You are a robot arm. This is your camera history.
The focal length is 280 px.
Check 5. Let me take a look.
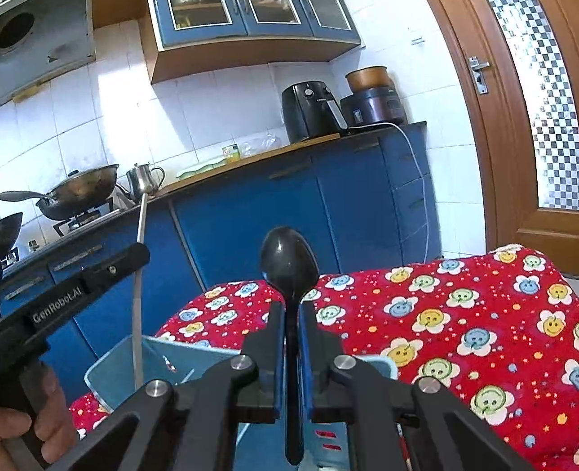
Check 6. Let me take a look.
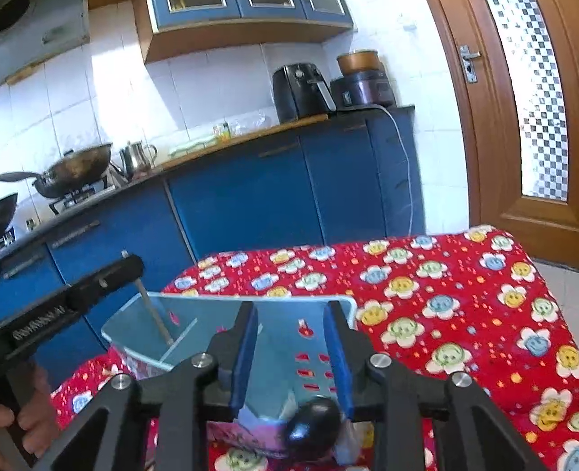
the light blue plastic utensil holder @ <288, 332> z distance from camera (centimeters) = 17.0
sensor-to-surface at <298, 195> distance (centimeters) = 93.4
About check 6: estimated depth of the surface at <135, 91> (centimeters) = 96.4
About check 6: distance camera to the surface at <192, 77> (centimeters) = 109.8
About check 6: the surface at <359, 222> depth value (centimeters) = 114.5
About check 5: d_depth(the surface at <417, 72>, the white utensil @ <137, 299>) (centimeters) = 92.0
